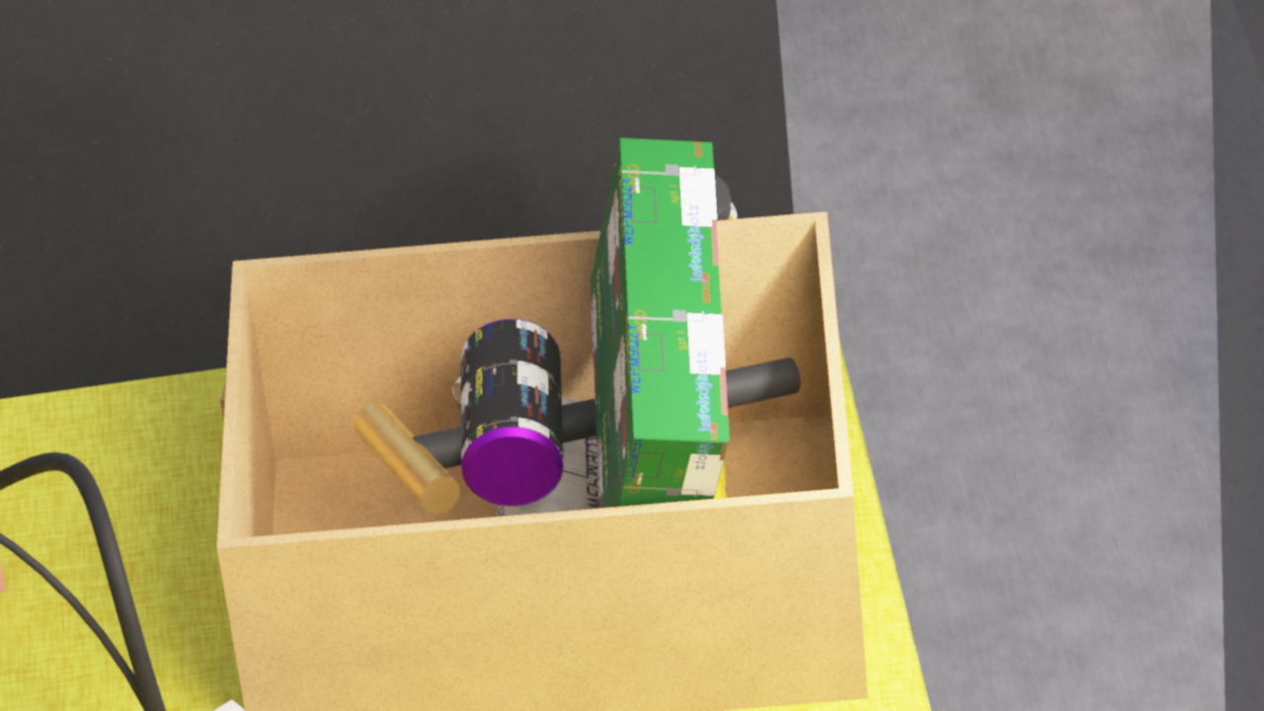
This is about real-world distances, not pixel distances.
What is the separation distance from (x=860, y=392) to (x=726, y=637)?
1.723 metres

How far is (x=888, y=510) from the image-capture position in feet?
16.221

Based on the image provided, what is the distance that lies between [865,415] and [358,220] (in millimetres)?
1103

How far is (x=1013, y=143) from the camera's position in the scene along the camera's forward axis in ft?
17.666

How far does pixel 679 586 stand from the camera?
3.349 m

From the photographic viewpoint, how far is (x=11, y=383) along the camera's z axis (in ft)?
13.487

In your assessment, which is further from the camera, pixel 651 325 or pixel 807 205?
pixel 807 205

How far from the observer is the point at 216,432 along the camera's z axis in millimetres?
3688

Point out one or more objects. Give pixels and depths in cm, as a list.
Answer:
- box [659,329]: 331.3 cm

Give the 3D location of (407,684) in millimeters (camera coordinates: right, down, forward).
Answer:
(-144, 211, 3394)

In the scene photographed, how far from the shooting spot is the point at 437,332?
358.8 cm

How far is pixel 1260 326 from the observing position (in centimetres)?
364.8

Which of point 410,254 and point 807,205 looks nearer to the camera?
point 410,254

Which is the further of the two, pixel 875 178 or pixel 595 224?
pixel 875 178

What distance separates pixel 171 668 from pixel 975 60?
2.179m

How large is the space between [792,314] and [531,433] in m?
0.269

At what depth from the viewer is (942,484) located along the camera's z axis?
195.55 inches

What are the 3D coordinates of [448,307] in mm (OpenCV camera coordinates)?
(-124, -32, 3575)
